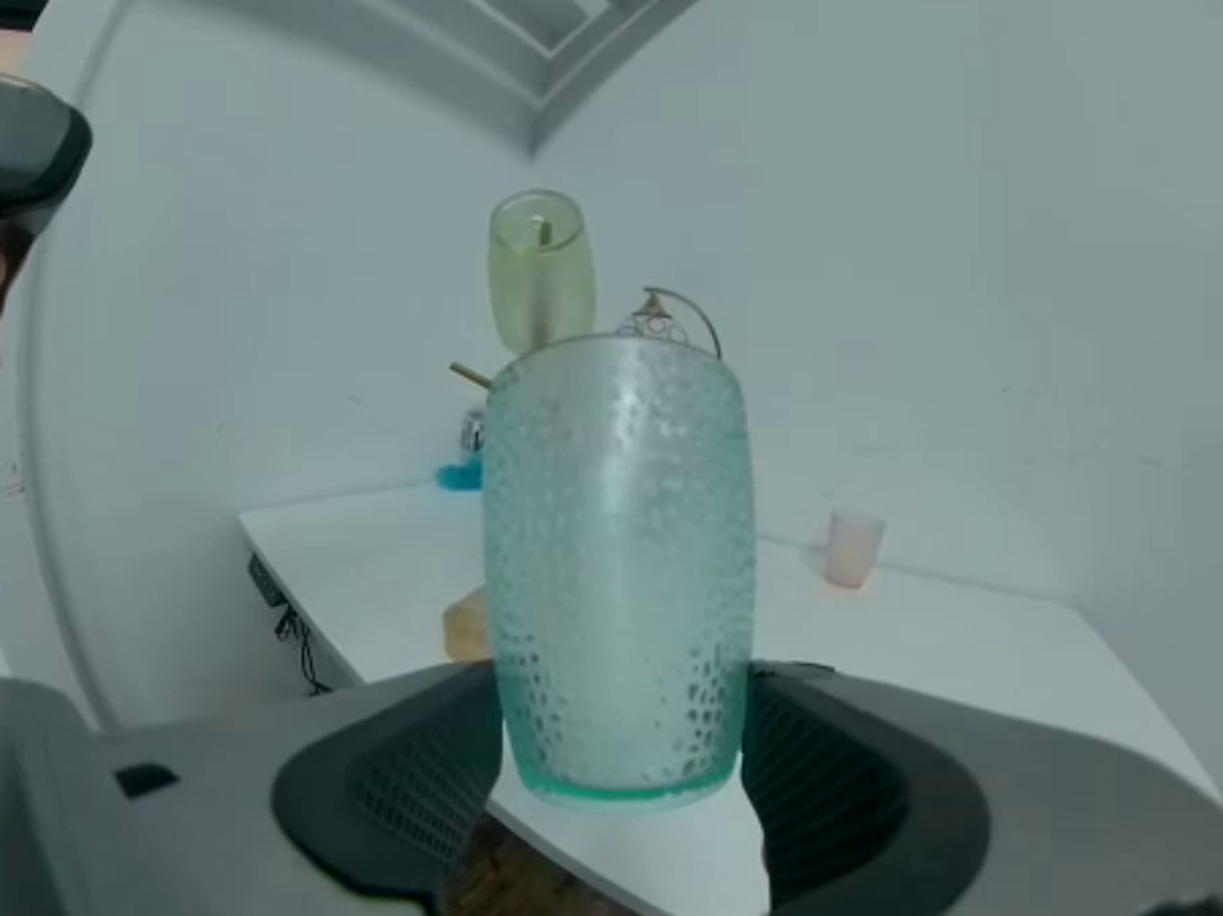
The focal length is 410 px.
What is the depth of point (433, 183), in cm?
70.9
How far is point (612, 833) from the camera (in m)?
0.183
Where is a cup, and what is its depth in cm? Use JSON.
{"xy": [621, 501], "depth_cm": 8.0}
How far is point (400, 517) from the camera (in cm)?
62.9
